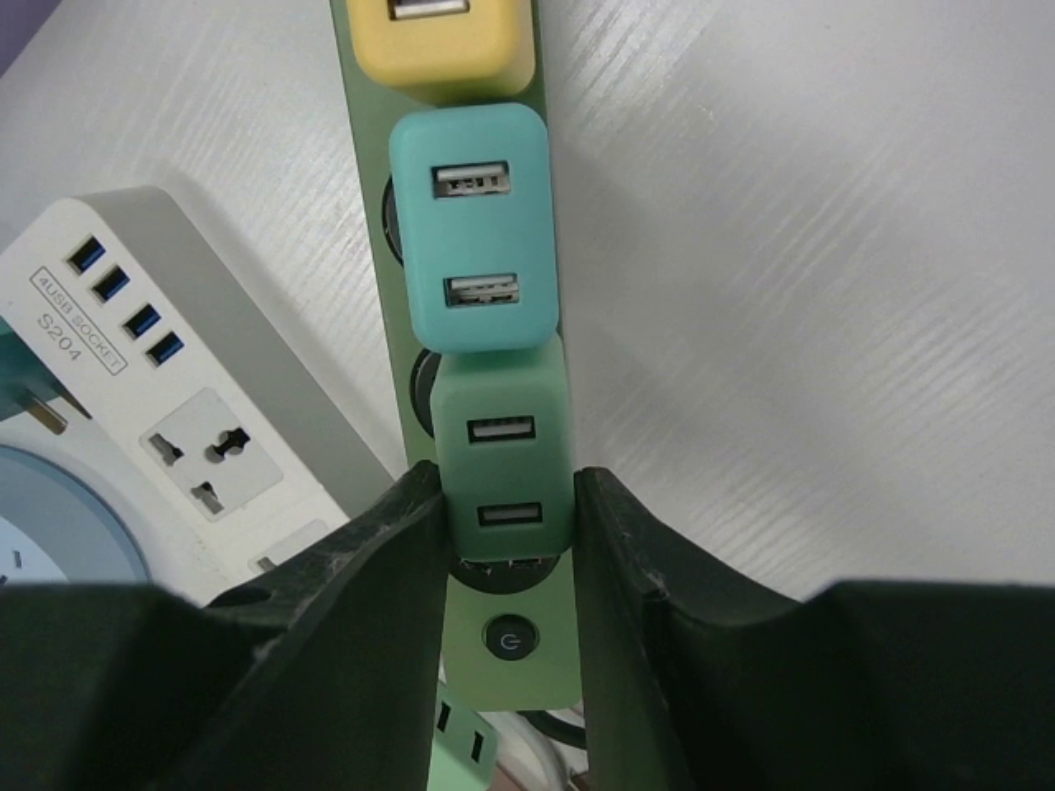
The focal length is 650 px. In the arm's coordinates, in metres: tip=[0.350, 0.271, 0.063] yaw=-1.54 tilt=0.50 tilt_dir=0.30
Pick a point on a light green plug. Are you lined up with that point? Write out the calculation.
Light green plug: at (503, 445)
Going straight down, the gripper lands at: (540, 388)
Offset right in the image ~ 0.003 m
Offset up in the image ~ 0.021 m (measured parallel to the ground, though from here the point appears below the landing spot)
Image right, in the arm's axes = (cos(yaw), sin(yaw)) = (cos(-1.54), sin(-1.54)) = (0.031, -1.000)
Image up, in the arm's axes = (-sin(yaw), cos(yaw)) = (1.000, 0.031)
Move = offset right * image right + offset up * image up = 0.003 * (0.031, -1.000) + 0.021 * (1.000, 0.031) = (0.021, -0.002) m
Goal = tip + move = (0.350, 0.271) + (0.021, -0.002) = (0.371, 0.269) m
Distance to move = sqrt(0.021**2 + (-0.002)**2) = 0.021 m
Lined up (within 0.02 m)? 0.021 >= 0.02, so no
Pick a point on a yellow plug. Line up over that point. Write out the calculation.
Yellow plug: at (442, 42)
Going straight down, the gripper lands at: (540, 388)
Offset right in the image ~ -0.006 m
Offset up in the image ~ 0.085 m
Image right, in the arm's axes = (cos(yaw), sin(yaw)) = (cos(-1.54), sin(-1.54)) = (0.031, -1.000)
Image up, in the arm's axes = (-sin(yaw), cos(yaw)) = (1.000, 0.031)
Move = offset right * image right + offset up * image up = -0.006 * (0.031, -1.000) + 0.085 * (1.000, 0.031) = (0.085, 0.009) m
Goal = tip + move = (0.350, 0.271) + (0.085, 0.009) = (0.435, 0.280) m
Distance to move = sqrt(0.085**2 + 0.009**2) = 0.085 m
Lined up to begin with (within 0.02 m)? 0.085 >= 0.02, so no
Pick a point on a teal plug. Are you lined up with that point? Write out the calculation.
Teal plug: at (472, 233)
Going straight down, the gripper lands at: (540, 388)
Offset right in the image ~ -0.002 m
Offset up in the image ~ 0.058 m
Image right, in the arm's axes = (cos(yaw), sin(yaw)) = (cos(-1.54), sin(-1.54)) = (0.031, -1.000)
Image up, in the arm's axes = (-sin(yaw), cos(yaw)) = (1.000, 0.031)
Move = offset right * image right + offset up * image up = -0.002 * (0.031, -1.000) + 0.058 * (1.000, 0.031) = (0.058, 0.004) m
Goal = tip + move = (0.350, 0.271) + (0.058, 0.004) = (0.408, 0.275) m
Distance to move = sqrt(0.058**2 + 0.004**2) = 0.058 m
Lined up (within 0.02 m)? 0.058 >= 0.02, so no
